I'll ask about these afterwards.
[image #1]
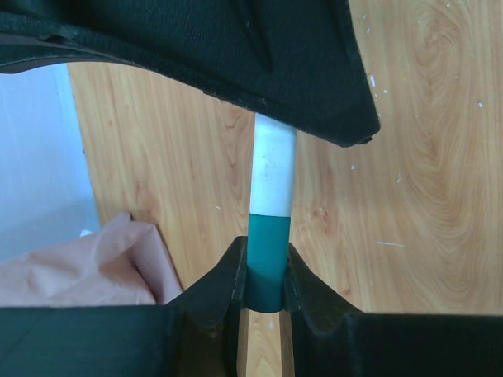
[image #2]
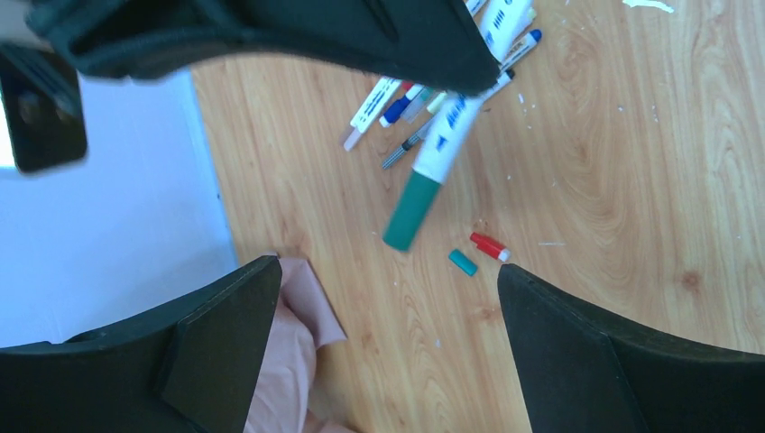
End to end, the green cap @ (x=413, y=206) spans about 3.0 cm.
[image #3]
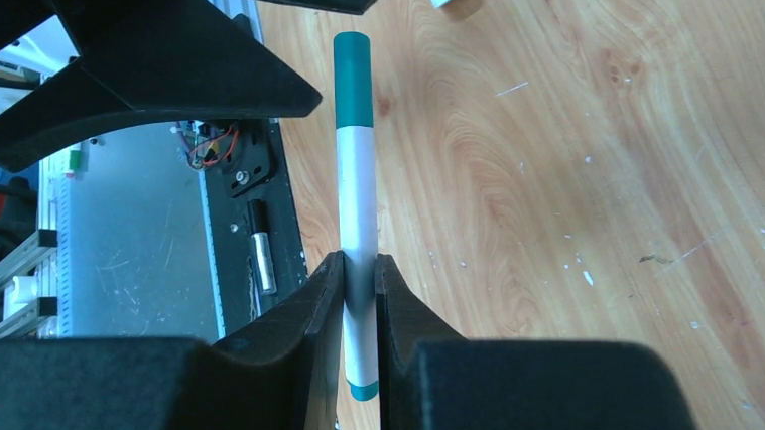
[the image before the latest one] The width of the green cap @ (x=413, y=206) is 1.2 cm.
